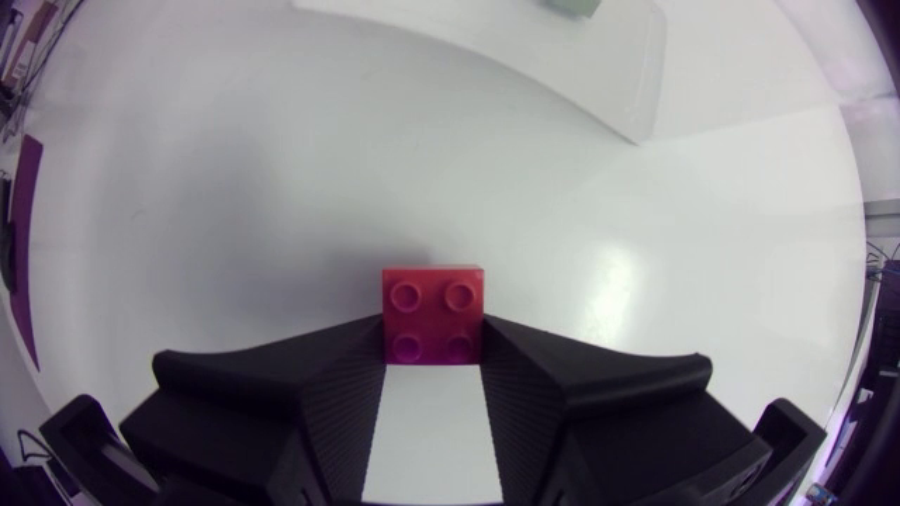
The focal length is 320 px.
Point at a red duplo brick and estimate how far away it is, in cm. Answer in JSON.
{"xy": [435, 315], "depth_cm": 9.7}
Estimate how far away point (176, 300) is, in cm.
13.9
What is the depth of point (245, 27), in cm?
14.6
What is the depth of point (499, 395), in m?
0.08
